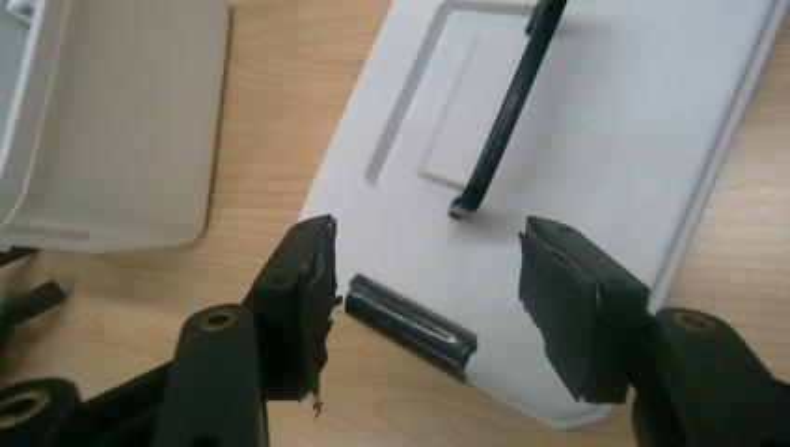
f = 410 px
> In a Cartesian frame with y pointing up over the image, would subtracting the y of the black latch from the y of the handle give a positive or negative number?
positive
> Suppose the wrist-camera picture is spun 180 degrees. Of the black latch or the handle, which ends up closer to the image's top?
the black latch
